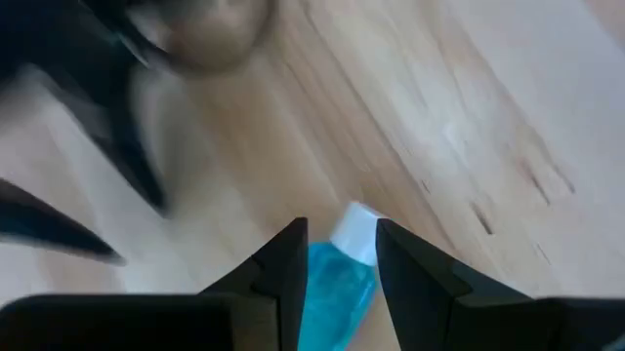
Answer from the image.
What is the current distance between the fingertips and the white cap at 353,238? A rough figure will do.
About 3 centimeters from the white cap at 353,238.
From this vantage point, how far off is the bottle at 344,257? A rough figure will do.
Around 14 centimeters.
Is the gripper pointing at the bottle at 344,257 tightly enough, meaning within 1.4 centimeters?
no
